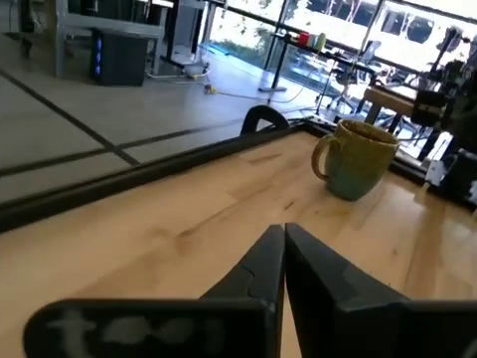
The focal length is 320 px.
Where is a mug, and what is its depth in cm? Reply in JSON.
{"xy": [362, 145], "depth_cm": 47.1}
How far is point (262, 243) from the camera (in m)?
0.089
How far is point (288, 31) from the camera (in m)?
4.671
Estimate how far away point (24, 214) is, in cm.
30.0
